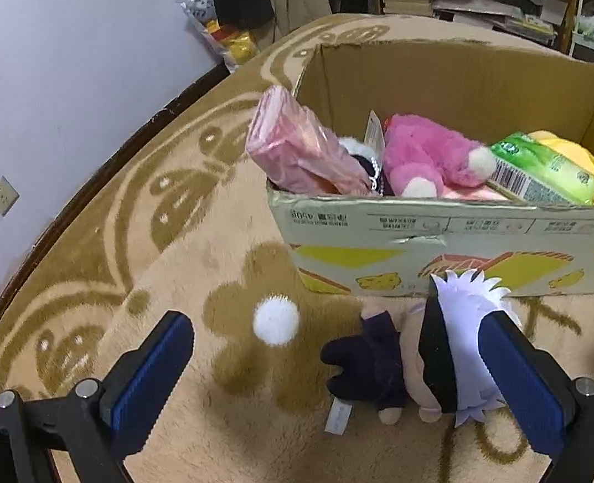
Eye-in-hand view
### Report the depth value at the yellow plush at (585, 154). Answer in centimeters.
approximately 18.6 cm

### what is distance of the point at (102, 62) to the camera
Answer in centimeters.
approximately 84.9 cm

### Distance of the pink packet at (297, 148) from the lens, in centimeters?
approximately 13.3 cm

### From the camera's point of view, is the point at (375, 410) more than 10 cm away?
yes

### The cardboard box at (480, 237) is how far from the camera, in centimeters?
approximately 14.3 cm

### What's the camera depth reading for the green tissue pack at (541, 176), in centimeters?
approximately 15.6 cm

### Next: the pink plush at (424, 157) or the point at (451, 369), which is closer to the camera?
the point at (451, 369)

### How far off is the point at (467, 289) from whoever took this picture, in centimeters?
approximately 17.1 cm

